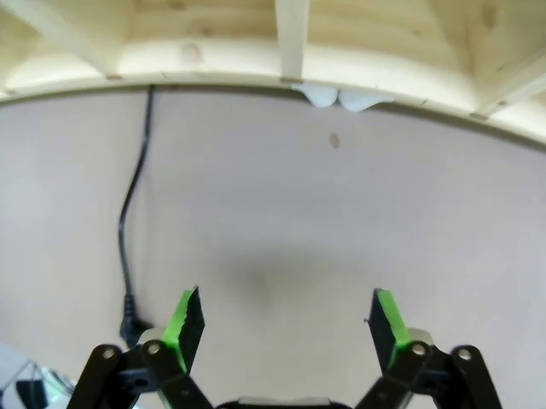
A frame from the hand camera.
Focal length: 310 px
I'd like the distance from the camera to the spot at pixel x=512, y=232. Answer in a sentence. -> The image puts the spot at pixel x=512, y=232 at a depth of 30.4 centimetres.
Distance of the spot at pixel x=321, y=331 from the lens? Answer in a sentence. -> The distance from the camera to the spot at pixel x=321, y=331 comes out to 31.8 centimetres.
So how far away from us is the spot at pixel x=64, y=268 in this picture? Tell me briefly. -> The spot at pixel x=64, y=268 sits 33.8 centimetres from the camera.
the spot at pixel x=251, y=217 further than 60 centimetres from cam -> No.
